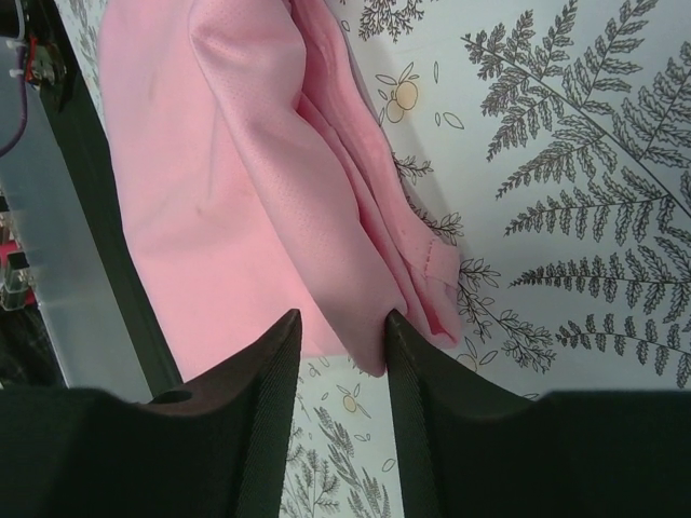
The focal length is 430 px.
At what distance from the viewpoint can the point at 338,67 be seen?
168mm

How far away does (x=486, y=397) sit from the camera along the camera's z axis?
0.245 feet

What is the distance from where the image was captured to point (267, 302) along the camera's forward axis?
0.207 m

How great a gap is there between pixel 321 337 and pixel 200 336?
8.5 centimetres

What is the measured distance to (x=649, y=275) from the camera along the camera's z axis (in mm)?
117

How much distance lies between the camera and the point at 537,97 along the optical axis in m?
0.127

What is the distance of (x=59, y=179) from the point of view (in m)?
0.481

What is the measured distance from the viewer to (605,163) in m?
0.119

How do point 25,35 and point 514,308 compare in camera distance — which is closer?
point 514,308

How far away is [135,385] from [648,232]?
0.487m

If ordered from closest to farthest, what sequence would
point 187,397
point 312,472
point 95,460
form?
1. point 95,460
2. point 187,397
3. point 312,472

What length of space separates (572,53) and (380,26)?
2.78 inches

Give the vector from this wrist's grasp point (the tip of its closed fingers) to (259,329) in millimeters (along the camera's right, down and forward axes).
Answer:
(-42, 14, 65)

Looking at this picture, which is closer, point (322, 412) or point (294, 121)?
point (294, 121)

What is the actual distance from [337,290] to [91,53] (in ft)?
1.117

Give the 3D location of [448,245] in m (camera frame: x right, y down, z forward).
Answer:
(0.037, -0.007, 0.154)

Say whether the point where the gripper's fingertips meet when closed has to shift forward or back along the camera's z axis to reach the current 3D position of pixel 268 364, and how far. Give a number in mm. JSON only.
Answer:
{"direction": "back", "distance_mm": 55}

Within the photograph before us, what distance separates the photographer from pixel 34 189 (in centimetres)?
57.6

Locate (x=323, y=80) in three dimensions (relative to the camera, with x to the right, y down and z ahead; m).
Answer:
(-0.009, -0.075, 0.172)

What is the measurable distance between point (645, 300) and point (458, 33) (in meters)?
0.100

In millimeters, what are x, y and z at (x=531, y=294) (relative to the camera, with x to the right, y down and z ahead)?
(62, 10, 141)

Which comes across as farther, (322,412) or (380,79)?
(322,412)

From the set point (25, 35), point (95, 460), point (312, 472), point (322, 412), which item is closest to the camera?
point (95, 460)

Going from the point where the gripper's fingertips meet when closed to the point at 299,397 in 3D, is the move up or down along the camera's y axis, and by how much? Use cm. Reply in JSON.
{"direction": "down", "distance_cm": 6.0}

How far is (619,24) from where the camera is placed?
4.31 inches

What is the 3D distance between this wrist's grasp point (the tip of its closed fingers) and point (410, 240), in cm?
3.8

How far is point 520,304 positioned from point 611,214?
41 mm
